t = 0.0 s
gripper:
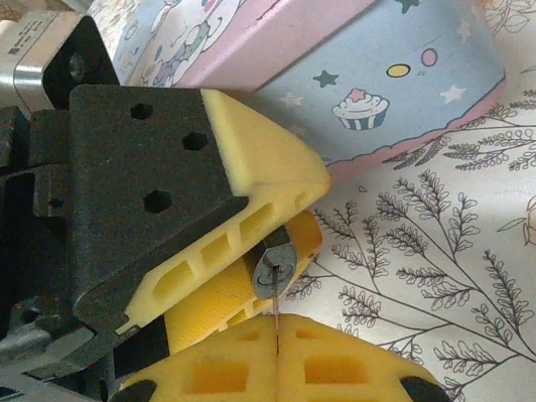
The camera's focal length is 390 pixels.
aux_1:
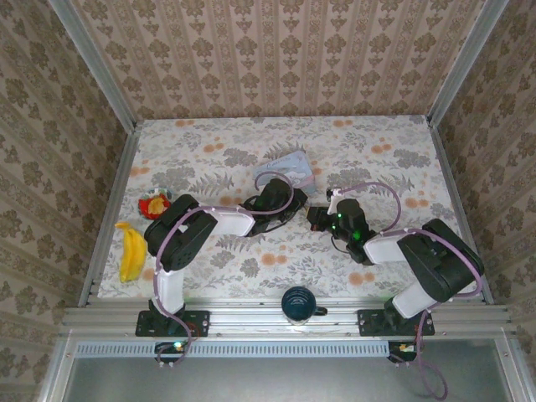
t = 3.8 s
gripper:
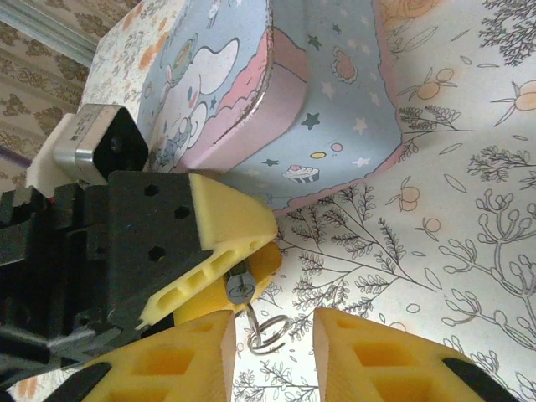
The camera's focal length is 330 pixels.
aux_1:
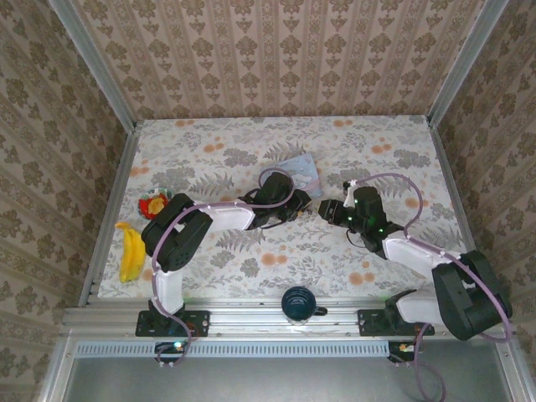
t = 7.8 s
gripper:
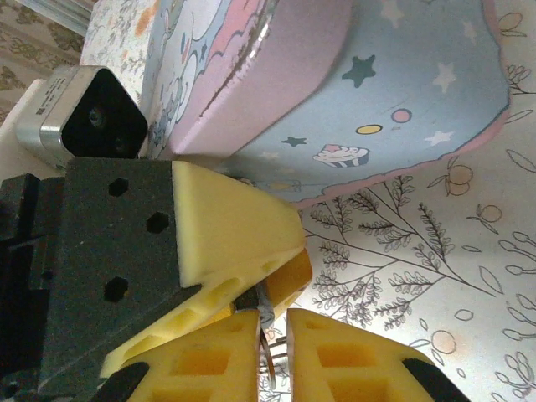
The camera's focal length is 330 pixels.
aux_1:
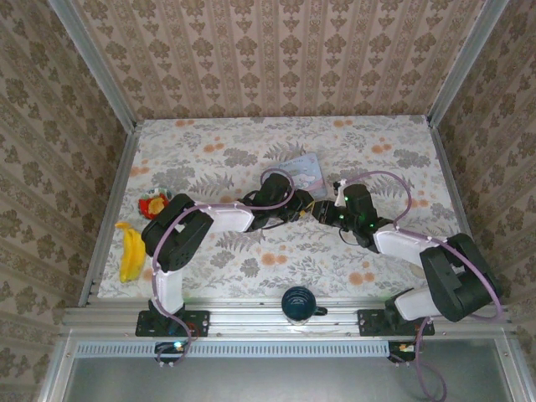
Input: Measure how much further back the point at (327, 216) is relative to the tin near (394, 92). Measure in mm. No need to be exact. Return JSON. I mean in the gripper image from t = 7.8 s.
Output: {"result_mm": 110}
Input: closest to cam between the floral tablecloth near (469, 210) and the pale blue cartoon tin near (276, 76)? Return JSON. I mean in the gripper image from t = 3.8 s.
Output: {"result": "pale blue cartoon tin"}
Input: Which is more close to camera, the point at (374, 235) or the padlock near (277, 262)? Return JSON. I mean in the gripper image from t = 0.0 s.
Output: {"result": "padlock near (277, 262)"}
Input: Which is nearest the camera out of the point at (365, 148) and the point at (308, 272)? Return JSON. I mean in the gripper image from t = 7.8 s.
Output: {"result": "point at (365, 148)"}
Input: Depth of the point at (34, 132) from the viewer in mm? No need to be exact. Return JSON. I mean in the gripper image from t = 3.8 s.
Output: {"result_mm": 677}
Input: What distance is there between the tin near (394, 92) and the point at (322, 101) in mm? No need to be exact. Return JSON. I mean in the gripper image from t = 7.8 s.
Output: {"result_mm": 16}
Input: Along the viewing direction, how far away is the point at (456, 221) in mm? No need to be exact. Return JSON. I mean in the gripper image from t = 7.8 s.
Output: {"result_mm": 137}
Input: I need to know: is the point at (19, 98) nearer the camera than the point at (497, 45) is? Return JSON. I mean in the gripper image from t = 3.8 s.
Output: {"result": false}
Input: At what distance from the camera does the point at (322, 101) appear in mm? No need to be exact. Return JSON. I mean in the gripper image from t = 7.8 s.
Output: {"result_mm": 72}
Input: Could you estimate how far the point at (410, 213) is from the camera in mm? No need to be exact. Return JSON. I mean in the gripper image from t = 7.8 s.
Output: {"result_mm": 151}
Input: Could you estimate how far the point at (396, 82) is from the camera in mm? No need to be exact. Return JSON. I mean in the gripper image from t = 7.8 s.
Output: {"result_mm": 69}
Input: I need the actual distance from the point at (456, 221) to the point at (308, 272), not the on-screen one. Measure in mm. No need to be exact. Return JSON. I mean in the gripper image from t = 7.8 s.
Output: {"result_mm": 69}
